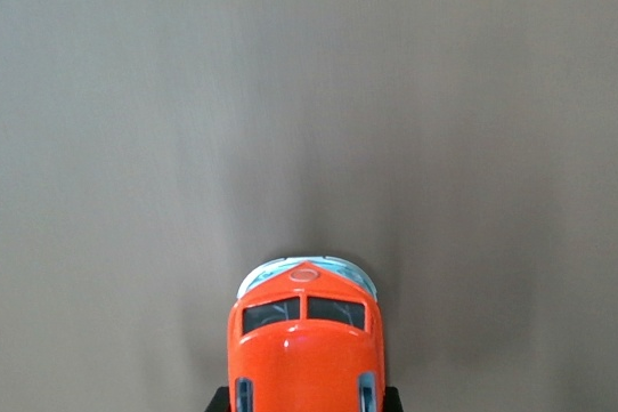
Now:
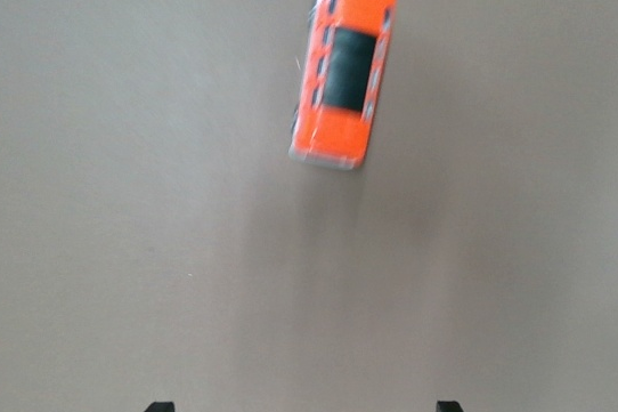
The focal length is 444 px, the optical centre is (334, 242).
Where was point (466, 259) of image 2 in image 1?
out of view
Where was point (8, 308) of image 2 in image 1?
out of view
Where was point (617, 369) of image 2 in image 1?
out of view
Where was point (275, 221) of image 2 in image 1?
out of view
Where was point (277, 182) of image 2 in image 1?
out of view
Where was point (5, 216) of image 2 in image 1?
out of view
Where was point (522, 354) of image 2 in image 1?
out of view
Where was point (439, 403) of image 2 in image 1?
on the gripper
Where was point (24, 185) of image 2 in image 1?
out of view
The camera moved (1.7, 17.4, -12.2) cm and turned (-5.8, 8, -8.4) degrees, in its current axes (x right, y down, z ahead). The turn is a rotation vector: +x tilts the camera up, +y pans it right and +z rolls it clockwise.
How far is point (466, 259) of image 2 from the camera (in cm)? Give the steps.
Same point in image 1: out of view, so can't triangulate
Depth by eye ~ 35.6 cm
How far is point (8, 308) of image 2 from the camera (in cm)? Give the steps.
Same point in image 1: out of view, so can't triangulate
Depth by eye ~ 31.2 cm
